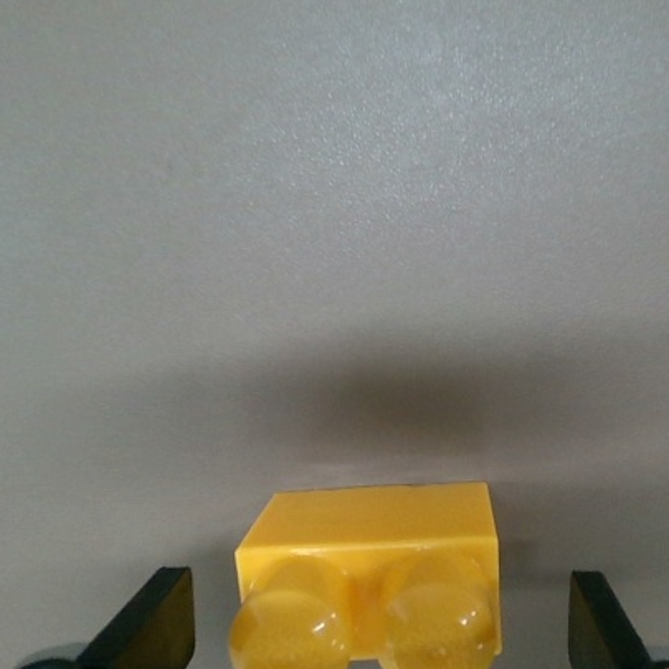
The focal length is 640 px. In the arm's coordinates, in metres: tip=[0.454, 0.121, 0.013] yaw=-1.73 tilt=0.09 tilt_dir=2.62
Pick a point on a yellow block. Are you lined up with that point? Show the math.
Yellow block: pixel (370, 593)
Spot straight below the gripper: (384, 586)
Error right in the picture ≈ 0.000 m
Error up in the picture ≈ 0.011 m
Picture right, in the arm's axes = (cos(yaw), sin(yaw)) = (cos(-1.73), sin(-1.73)) = (-0.159, -0.987)
Picture up, in the arm's axes = (-sin(yaw), cos(yaw)) = (0.987, -0.159)
Move = error right * picture right + error up * picture up = 0.000 * (-0.159, -0.987) + 0.011 * (0.987, -0.159) = (0.011, -0.002) m
Target = tip + move = (0.454, 0.121) + (0.011, -0.002) = (0.465, 0.119) m
Distance to move = sqrt(0.011^2 + (-0.002)^2) = 0.011 m
Lined up (within 0.02 m)? 0.011 < 0.02, so yes
